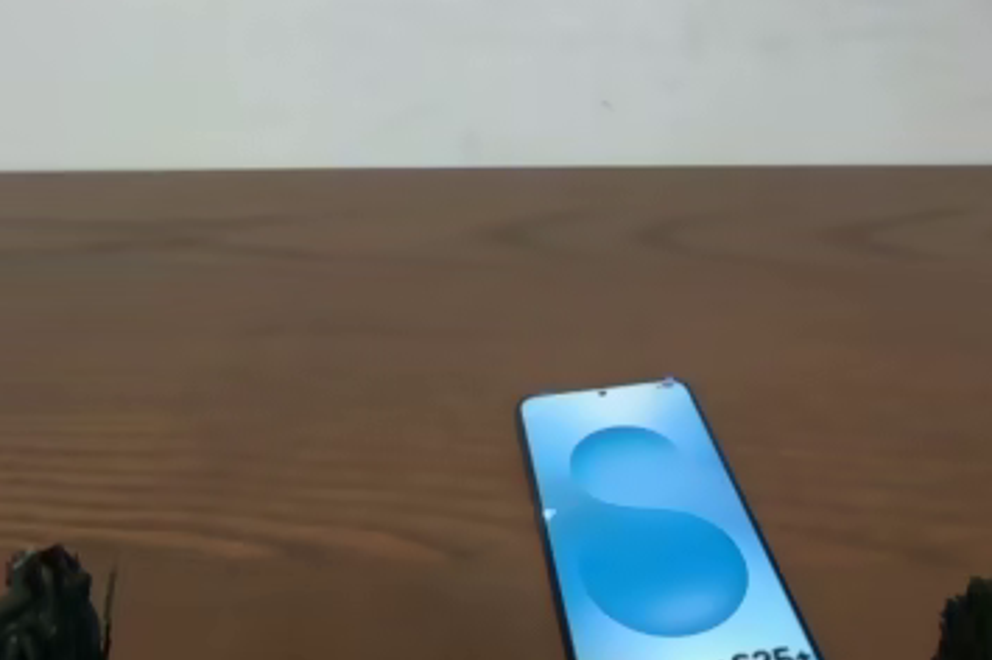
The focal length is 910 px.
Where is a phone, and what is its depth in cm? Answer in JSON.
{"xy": [694, 653], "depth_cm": 27.6}
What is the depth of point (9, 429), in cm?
39.3
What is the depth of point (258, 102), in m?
0.595
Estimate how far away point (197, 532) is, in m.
0.337
